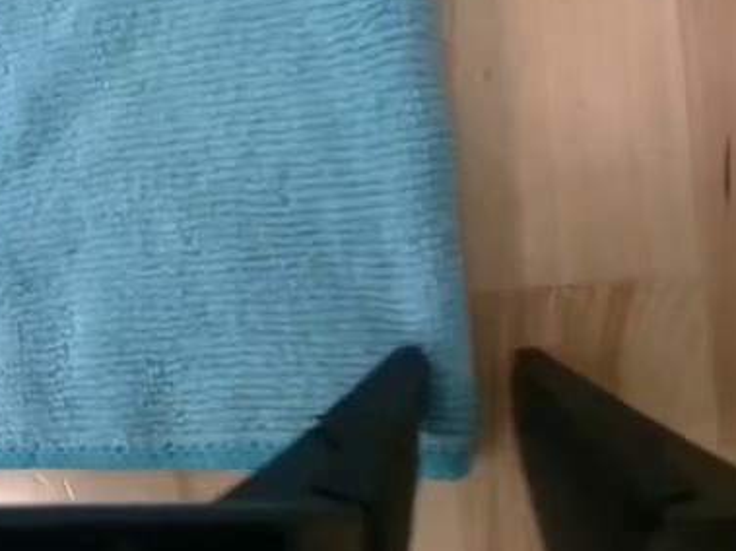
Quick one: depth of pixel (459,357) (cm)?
10.2 centimetres.
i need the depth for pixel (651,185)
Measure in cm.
9.6 centimetres.
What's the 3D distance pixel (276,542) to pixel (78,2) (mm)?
115 millimetres.
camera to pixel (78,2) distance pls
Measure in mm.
117 millimetres.
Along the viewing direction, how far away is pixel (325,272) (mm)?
109 millimetres.
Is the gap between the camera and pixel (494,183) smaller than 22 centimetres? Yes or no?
Yes.
